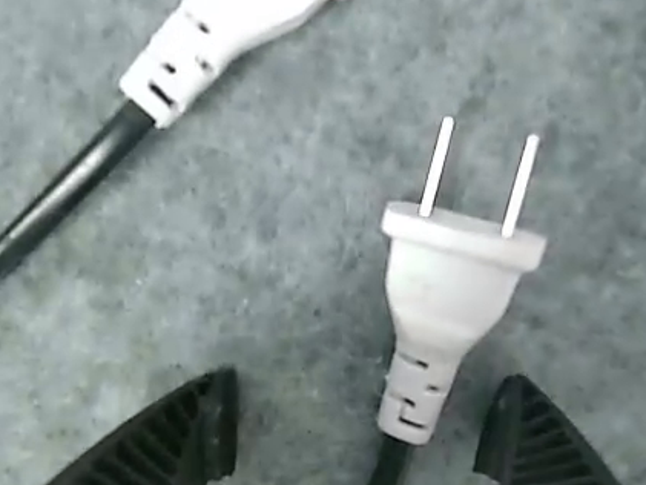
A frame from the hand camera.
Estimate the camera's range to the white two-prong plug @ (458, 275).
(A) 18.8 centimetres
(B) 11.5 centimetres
B
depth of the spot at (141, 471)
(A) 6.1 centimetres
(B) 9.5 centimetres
B
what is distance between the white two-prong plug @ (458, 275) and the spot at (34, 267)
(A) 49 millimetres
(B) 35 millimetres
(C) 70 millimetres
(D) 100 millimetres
C
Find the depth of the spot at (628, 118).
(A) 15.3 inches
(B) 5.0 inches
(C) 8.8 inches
B
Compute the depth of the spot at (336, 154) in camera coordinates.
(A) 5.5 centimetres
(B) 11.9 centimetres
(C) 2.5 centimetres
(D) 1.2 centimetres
B
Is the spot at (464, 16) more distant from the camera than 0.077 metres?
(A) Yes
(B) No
A
